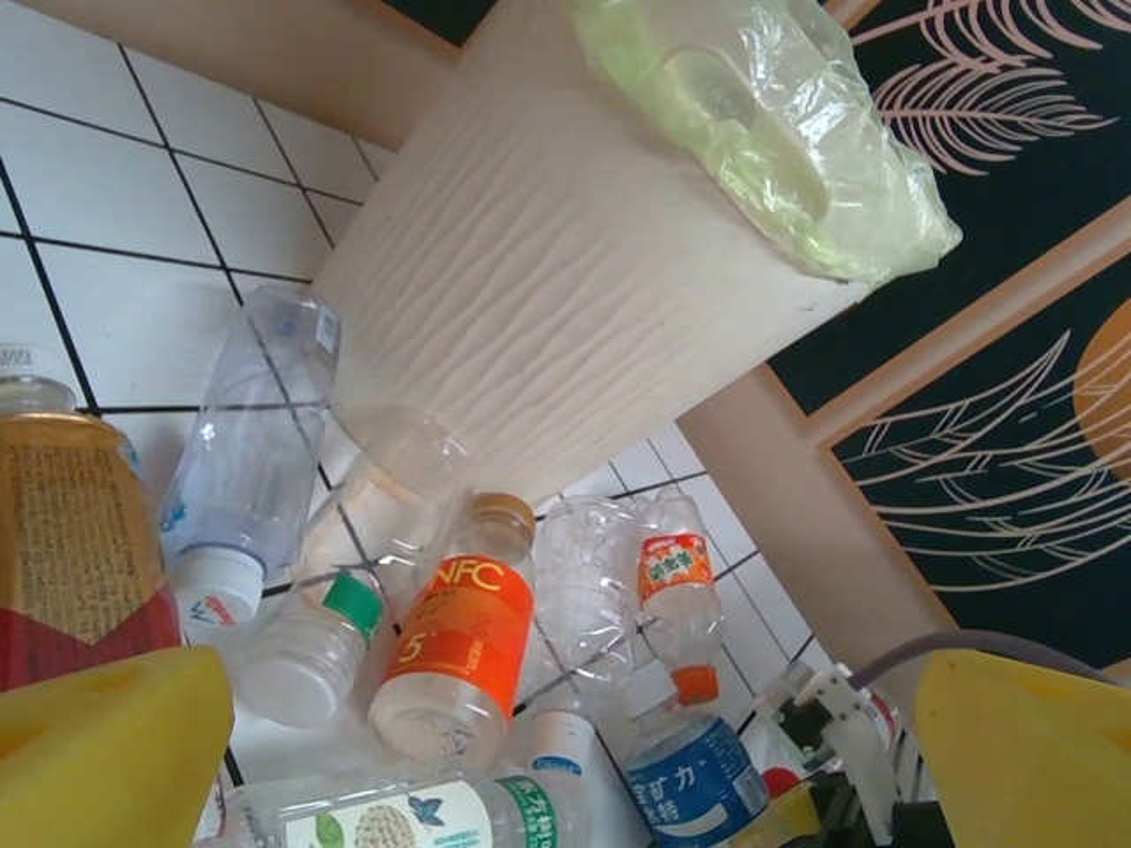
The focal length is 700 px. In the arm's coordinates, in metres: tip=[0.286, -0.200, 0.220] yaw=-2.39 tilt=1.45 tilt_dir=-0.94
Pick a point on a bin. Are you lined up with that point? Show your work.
Bin: at (566, 318)
Spot straight below the gripper: below the picture
Error right in the picture ≈ 0.048 m
Error up in the picture ≈ 0.245 m
Picture right, in the arm's axes = (cos(yaw), sin(yaw)) = (cos(-2.39), sin(-2.39)) = (-0.731, -0.683)
Picture up, in the arm's axes = (-sin(yaw), cos(yaw)) = (0.683, -0.731)
Move = error right × picture right + error up × picture up = 0.048 × (-0.731, -0.683) + 0.245 × (0.683, -0.731) = (0.132, -0.212) m
Goal = tip + move = (0.286, -0.200) + (0.132, -0.212) = (0.418, -0.412) m
Distance to move = √(0.132² + (-0.212)²) = 0.250 m
Lined up (within 0.02 m)? 0.250 ≥ 0.02, so no
